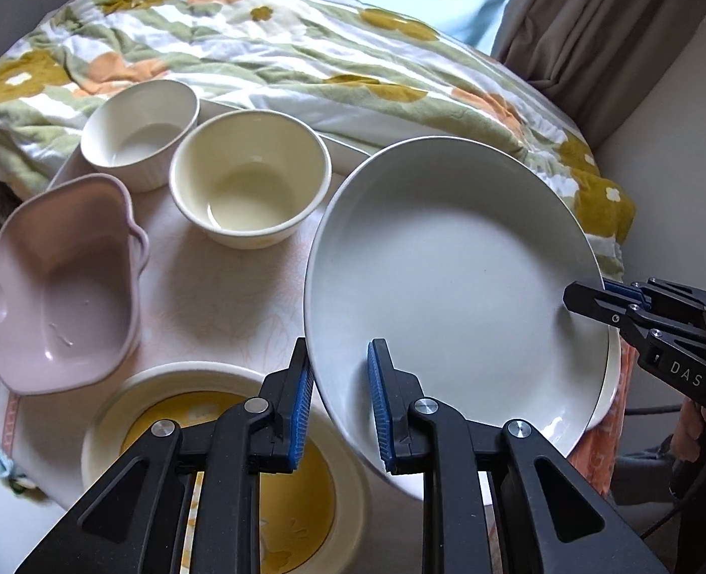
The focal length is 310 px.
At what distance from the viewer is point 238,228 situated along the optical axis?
0.234 m

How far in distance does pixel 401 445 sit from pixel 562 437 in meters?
0.118

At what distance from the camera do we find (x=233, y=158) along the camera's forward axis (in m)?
0.225

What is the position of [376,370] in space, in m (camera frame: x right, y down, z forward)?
(0.008, 0.027, 0.099)

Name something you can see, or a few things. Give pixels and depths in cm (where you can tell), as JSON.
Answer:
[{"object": "yellow cartoon plate", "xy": [296, 506], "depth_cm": 17.8}, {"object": "white ribbed bowl", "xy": [141, 122], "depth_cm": 22.3}, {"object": "pink basin", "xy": [65, 293]}, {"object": "cream bowl", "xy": [249, 177], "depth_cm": 24.0}, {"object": "large plain white plate", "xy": [448, 283], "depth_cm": 15.0}]

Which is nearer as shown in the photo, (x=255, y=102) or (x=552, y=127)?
(x=255, y=102)

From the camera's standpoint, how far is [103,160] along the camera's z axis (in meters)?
0.198

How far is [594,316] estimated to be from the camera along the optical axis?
0.137m

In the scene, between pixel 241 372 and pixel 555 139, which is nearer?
pixel 241 372

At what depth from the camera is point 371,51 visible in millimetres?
644

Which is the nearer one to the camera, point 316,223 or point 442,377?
point 442,377

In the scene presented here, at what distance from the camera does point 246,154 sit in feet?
0.746

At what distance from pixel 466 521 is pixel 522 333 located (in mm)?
137

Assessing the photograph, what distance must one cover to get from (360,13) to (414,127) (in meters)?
0.569

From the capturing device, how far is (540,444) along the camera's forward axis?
0.191 ft

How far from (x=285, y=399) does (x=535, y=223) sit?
0.169 m

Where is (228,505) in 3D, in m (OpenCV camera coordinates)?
(-0.023, 0.042, 0.045)

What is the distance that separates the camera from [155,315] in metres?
0.199
